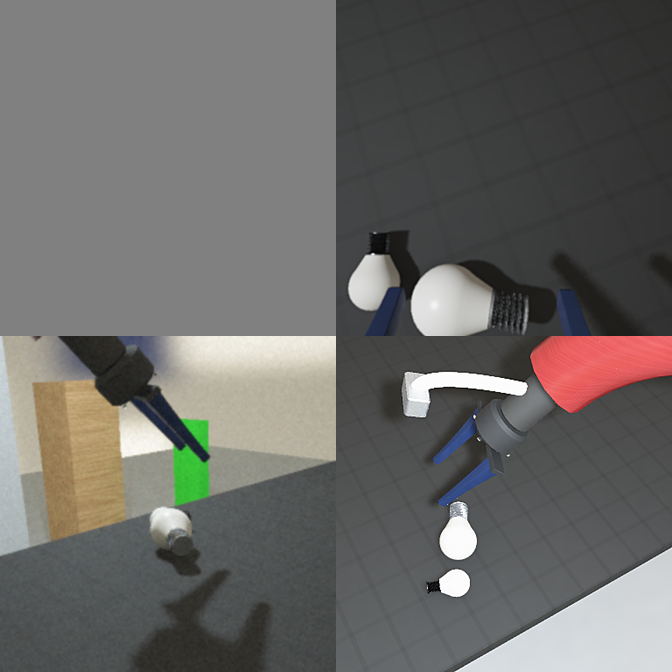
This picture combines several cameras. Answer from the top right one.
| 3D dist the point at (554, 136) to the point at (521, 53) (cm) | 9 |
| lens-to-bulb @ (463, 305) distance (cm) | 18 |
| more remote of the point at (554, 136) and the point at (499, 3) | point at (499, 3) |
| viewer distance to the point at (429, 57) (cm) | 29 |
